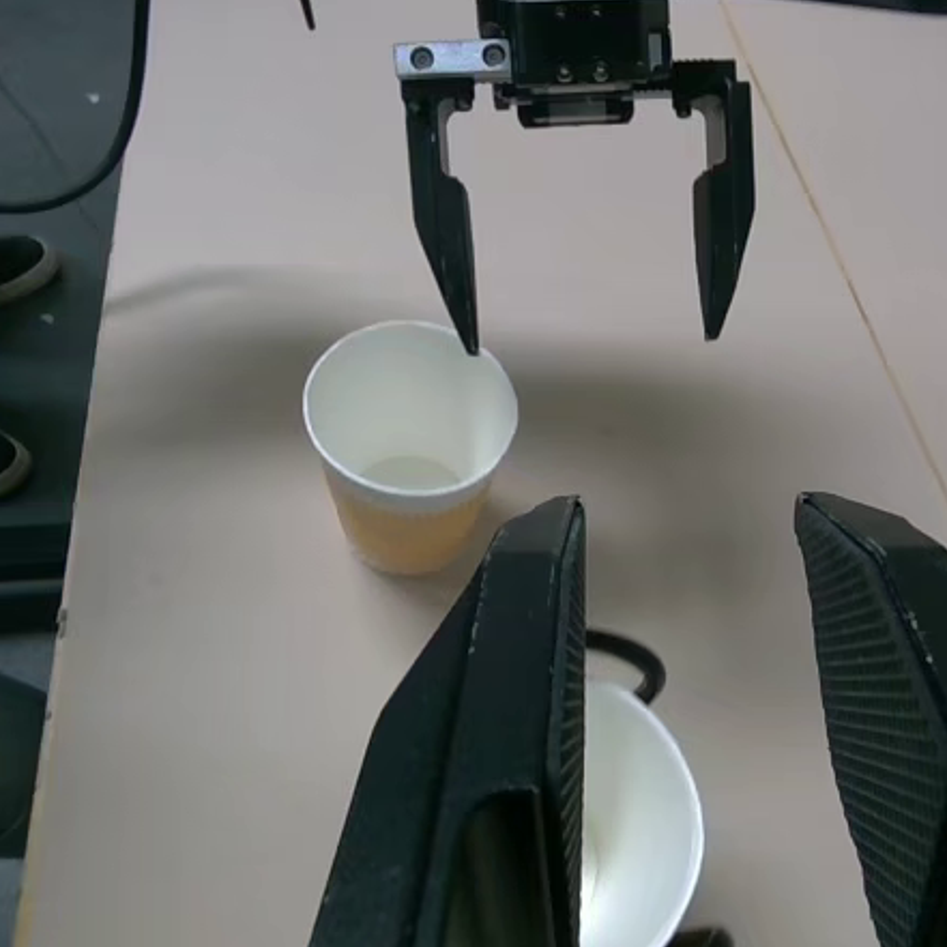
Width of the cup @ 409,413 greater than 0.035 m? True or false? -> true
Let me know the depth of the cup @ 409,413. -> 0.339 m
